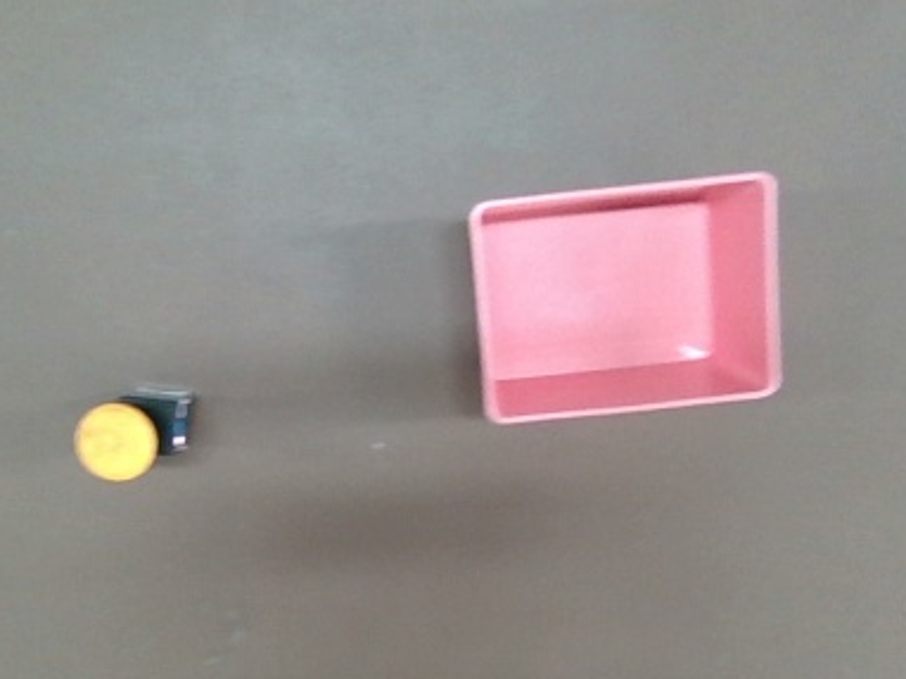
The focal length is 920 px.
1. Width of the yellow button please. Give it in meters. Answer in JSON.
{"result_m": 0.039}
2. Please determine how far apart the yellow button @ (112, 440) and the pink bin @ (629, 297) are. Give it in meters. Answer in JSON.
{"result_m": 0.288}
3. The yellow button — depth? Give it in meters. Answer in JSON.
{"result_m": 0.419}
